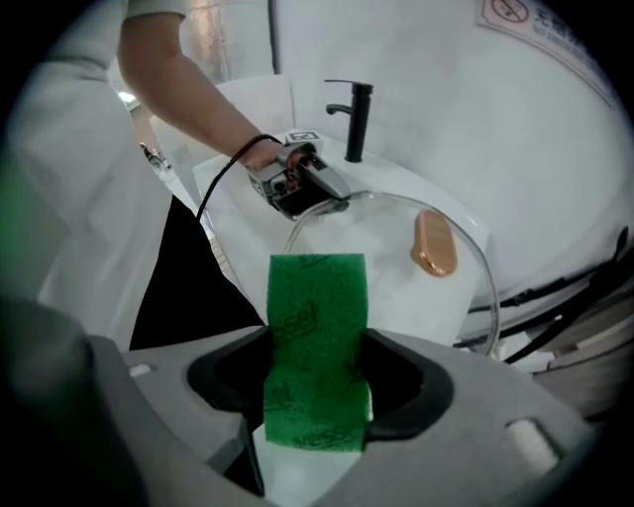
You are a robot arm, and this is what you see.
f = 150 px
Query: Figure out the depth difference between the spot at (367, 169) and the closer knob at (433, 244)
a) 210 mm b) 320 mm
Result: a) 210 mm
Query: Work out how far the sponge at (317, 327) is from the camera's viewpoint.
a) 41 mm b) 85 mm
Result: b) 85 mm
Query: So how far away from us is the tap at (356, 120) in this picture?
a) 120 mm b) 258 mm
Result: b) 258 mm
Query: Estimate depth: the spot at (365, 305).
a) 151 mm b) 88 mm c) 260 mm
Result: b) 88 mm
Query: Report the depth value at the spot at (323, 175).
a) 435 mm b) 206 mm c) 918 mm d) 98 mm
Result: b) 206 mm
Query: What depth does the camera see the spot at (355, 171) at?
a) 170 mm b) 318 mm
Result: b) 318 mm
